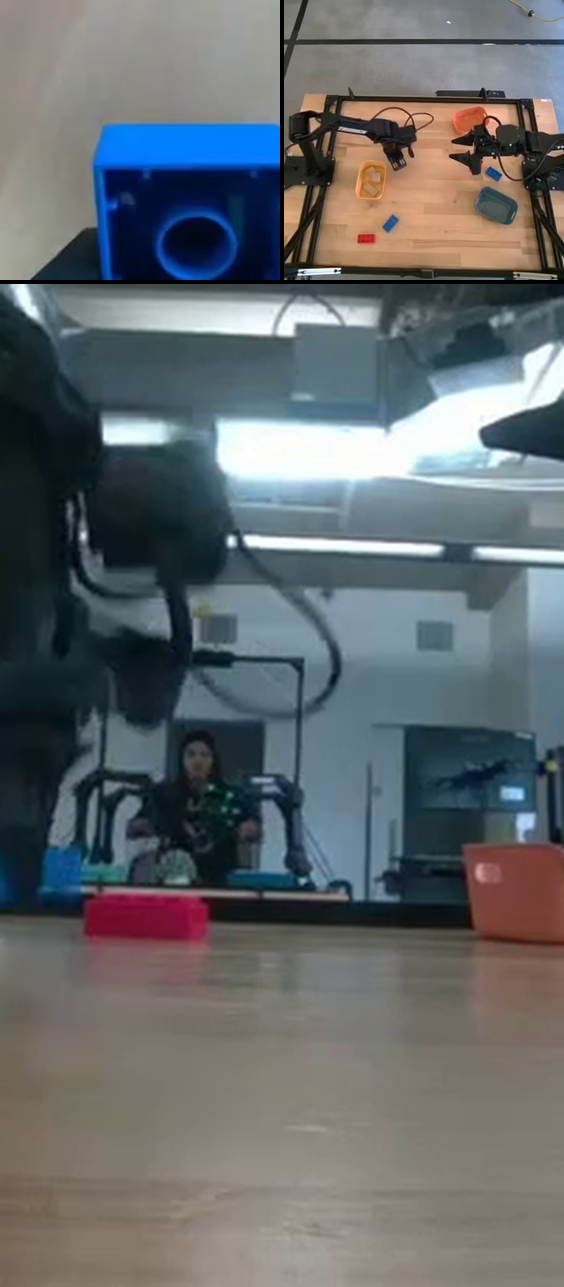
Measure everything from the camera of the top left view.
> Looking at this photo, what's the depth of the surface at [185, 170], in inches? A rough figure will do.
around 3 inches
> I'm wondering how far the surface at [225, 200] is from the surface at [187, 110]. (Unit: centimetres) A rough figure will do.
around 4 centimetres
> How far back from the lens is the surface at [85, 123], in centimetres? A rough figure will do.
around 13 centimetres
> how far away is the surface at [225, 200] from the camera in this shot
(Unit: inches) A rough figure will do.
around 3 inches
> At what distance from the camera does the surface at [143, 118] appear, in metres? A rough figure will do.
around 0.13 metres
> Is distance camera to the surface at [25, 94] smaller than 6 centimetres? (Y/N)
N
